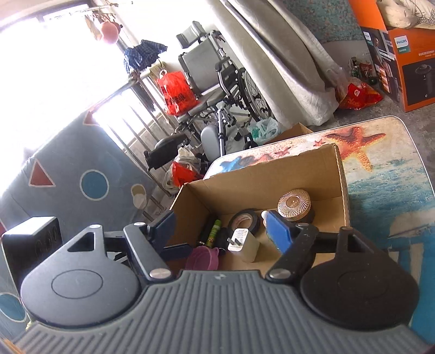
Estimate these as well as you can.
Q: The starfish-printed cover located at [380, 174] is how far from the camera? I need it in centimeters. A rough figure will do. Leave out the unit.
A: 29
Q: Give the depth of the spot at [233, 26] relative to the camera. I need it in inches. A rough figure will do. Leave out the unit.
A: 38
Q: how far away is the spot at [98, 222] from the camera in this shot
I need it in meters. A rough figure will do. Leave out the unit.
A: 1.18
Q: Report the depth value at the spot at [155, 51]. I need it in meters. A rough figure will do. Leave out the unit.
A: 1.35
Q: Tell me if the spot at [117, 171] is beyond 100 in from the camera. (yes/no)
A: no
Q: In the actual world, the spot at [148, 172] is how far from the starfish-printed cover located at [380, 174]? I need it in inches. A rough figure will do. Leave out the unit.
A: 64
